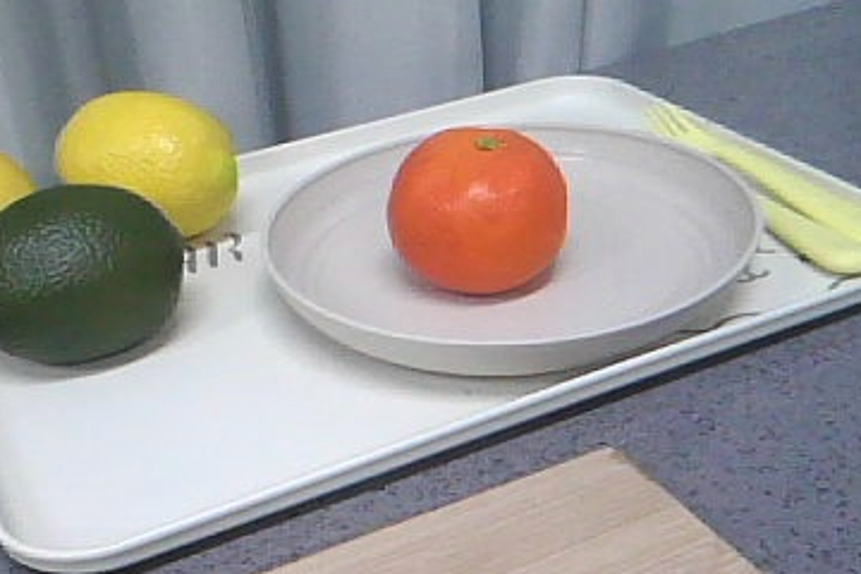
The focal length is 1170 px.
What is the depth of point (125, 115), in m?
0.505
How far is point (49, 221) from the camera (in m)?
0.426
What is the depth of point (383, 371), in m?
0.439
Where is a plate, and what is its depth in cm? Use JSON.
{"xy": [663, 240], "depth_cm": 50.7}
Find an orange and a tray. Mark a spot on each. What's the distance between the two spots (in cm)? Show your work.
Orange: pixel (477, 211), depth ≈ 43.8 cm
Tray: pixel (115, 462), depth ≈ 40.5 cm
Offset in the image plane ≈ 15.8 cm
Depth offset = 43.8 - 40.5 = 3.3 cm
Total distance = sqrt(offset in the image plane^2 + depth offset^2) = sqrt(15.8^2 + 3.3^2) = 16.1 cm
